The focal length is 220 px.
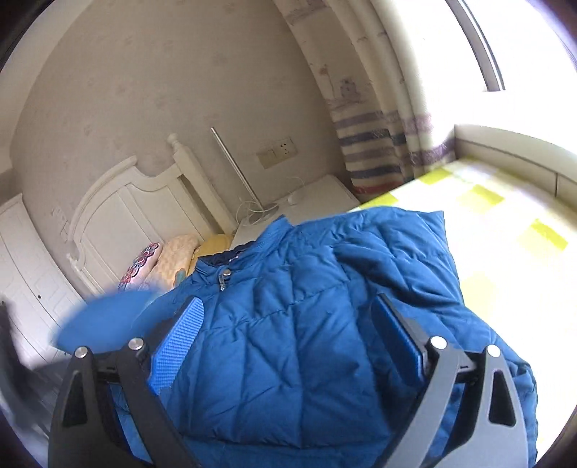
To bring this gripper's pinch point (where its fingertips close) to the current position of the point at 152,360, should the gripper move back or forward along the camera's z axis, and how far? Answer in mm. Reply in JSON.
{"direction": "back", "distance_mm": 69}

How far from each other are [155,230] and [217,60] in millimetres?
953

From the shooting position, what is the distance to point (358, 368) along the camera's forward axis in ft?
0.381

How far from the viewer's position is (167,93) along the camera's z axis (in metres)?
0.791

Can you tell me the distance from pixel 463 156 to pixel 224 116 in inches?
36.94

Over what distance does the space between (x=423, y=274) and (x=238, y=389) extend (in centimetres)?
16.3

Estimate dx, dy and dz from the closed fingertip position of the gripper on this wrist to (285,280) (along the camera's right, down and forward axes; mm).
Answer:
(-4, 5, 90)

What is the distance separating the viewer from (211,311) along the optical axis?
0.240m

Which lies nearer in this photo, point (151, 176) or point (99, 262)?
point (151, 176)

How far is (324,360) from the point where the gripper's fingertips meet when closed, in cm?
5.1

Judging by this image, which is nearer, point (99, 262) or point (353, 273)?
point (353, 273)

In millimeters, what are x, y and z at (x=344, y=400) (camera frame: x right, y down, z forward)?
(33, 95, 102)

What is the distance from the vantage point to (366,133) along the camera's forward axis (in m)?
0.626

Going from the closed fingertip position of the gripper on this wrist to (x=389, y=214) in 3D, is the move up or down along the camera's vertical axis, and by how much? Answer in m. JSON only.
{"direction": "up", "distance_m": 0.065}

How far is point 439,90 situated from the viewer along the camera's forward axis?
241 mm

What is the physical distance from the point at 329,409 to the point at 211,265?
33.0cm

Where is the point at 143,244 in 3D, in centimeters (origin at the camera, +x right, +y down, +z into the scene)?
(-87.0, 3.4, 113.9)

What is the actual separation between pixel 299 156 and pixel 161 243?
0.828 m

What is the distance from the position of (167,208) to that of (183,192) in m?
0.139

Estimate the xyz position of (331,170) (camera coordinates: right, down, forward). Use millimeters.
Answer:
(203, -325, 1015)

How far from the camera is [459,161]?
29.5 cm

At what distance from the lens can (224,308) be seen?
23.1cm

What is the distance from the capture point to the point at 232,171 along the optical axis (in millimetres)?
1001

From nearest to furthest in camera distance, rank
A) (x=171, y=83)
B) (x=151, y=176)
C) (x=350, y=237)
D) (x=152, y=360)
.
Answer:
(x=152, y=360) < (x=350, y=237) < (x=171, y=83) < (x=151, y=176)

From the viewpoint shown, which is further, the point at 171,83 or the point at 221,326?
the point at 171,83

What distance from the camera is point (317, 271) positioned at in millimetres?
201

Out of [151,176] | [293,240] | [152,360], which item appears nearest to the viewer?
[152,360]
